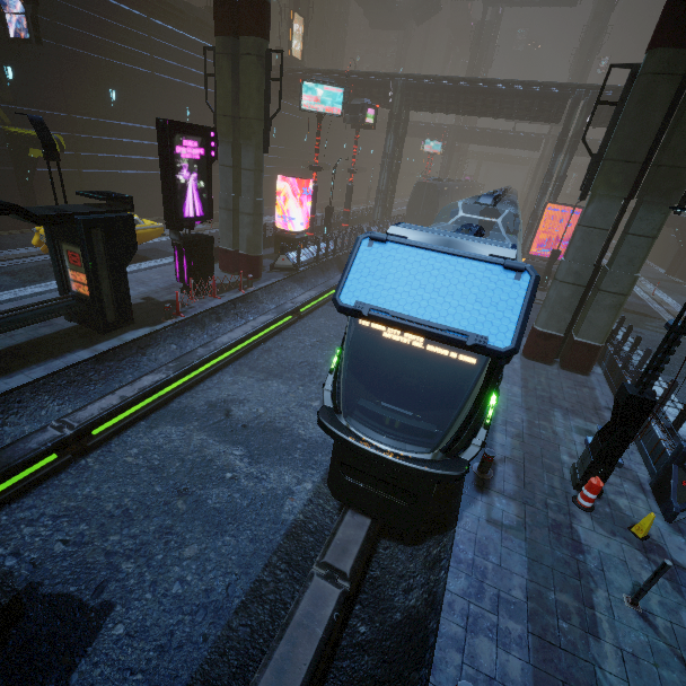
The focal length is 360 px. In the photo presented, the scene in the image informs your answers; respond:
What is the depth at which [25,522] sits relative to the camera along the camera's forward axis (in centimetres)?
663

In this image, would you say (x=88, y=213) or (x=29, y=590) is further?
(x=88, y=213)

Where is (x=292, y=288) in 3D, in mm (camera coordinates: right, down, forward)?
(-2604, -2815, 18597)

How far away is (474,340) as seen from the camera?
4710mm

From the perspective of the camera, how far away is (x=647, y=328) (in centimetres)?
1859

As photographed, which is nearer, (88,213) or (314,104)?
(88,213)

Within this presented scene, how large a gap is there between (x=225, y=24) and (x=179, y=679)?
18.5m

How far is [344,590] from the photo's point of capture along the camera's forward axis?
570 cm

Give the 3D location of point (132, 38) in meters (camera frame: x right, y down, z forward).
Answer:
(-12.88, -18.58, 21.96)

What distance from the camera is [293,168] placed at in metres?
41.9

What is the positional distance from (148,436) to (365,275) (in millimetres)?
7165

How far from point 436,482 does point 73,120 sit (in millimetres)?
26728

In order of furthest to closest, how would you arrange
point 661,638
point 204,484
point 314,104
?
point 314,104 > point 204,484 > point 661,638

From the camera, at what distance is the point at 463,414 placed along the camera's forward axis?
5.48 metres

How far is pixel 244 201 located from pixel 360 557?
47.4 feet

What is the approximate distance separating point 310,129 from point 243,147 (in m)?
33.1

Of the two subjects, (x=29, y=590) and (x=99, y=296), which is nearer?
(x=29, y=590)

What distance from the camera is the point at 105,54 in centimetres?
2088

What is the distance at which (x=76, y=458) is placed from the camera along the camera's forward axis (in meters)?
8.06

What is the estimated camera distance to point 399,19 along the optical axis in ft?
186

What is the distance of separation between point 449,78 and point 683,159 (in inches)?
940

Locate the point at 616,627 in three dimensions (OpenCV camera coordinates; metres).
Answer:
(4.09, 4.26, 5.45)

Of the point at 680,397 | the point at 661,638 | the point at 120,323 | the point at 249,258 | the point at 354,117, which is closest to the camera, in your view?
the point at 661,638
